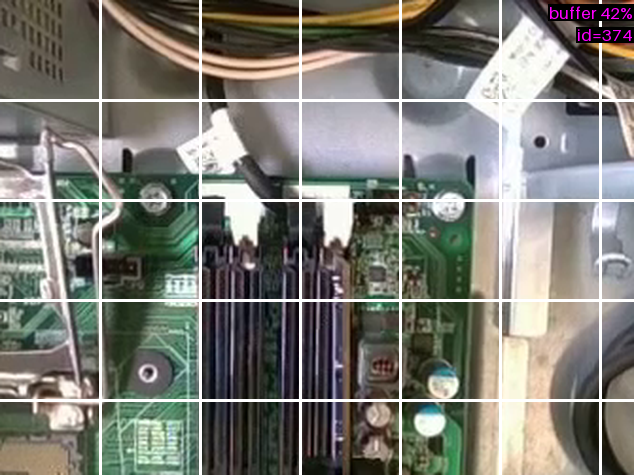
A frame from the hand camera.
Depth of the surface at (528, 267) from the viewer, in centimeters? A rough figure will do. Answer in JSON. {"value_cm": 19}
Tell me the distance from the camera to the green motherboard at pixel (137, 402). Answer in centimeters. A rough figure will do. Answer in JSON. {"value_cm": 19}
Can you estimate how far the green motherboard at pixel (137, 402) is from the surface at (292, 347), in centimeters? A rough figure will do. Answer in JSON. {"value_cm": 4}
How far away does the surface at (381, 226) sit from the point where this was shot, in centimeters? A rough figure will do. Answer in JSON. {"value_cm": 19}
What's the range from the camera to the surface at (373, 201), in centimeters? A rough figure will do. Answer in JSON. {"value_cm": 19}
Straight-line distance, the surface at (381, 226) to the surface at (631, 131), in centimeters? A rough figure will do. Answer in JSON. {"value_cm": 6}
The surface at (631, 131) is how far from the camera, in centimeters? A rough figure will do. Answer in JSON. {"value_cm": 15}
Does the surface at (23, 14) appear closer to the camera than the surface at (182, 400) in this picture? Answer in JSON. {"value": true}
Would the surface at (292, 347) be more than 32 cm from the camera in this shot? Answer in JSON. {"value": false}
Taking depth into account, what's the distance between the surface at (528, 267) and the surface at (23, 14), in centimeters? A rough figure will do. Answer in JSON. {"value_cm": 13}
